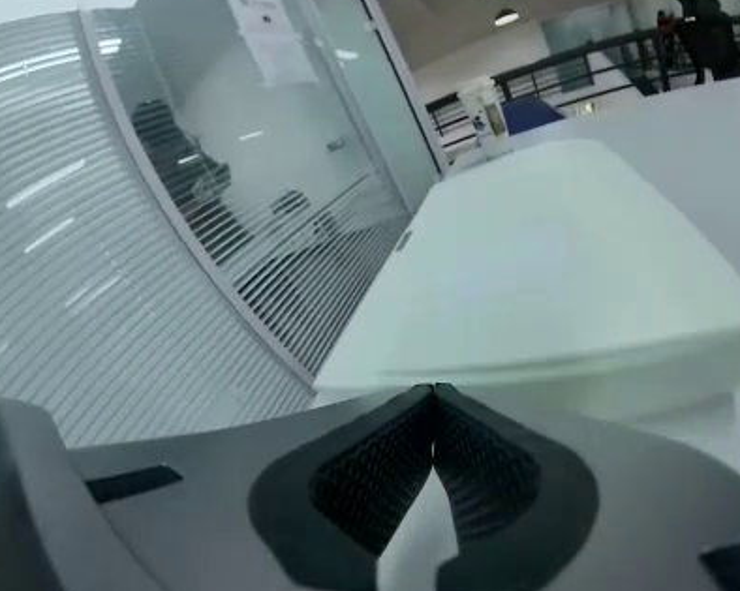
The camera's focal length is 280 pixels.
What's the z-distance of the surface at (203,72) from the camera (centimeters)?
The surface at (203,72) sits about 64.2 cm away.
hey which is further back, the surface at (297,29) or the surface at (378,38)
The surface at (378,38), it's more distant.
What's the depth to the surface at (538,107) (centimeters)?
90.4 cm from the camera.
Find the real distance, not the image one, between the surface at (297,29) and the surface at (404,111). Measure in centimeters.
The distance is about 115.7 cm.
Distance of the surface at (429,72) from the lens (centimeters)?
Somewhere near 345.3 cm.
